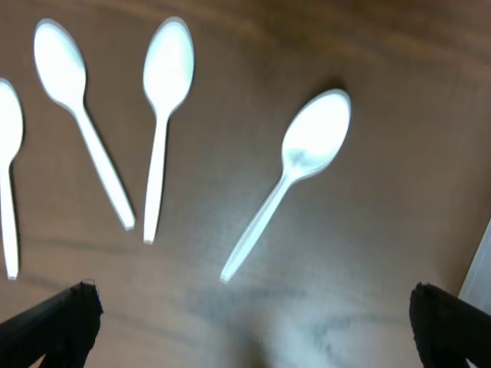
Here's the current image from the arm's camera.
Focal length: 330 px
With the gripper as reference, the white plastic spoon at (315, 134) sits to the right.
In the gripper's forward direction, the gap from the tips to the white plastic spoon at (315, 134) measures 15.2 centimetres.
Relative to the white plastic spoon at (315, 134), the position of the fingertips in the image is lower.
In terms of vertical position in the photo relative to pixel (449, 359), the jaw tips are further up.
